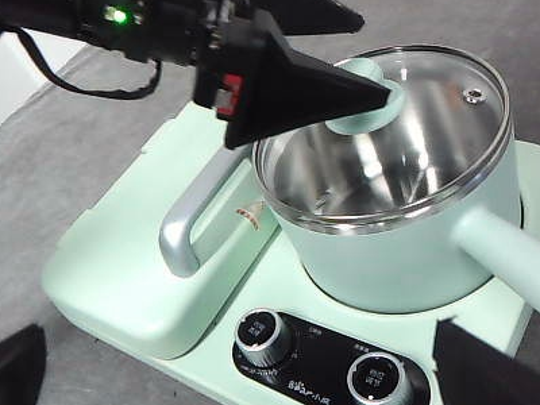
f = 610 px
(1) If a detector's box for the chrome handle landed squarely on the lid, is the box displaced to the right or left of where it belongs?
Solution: right
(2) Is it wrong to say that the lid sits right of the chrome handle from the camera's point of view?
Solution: no
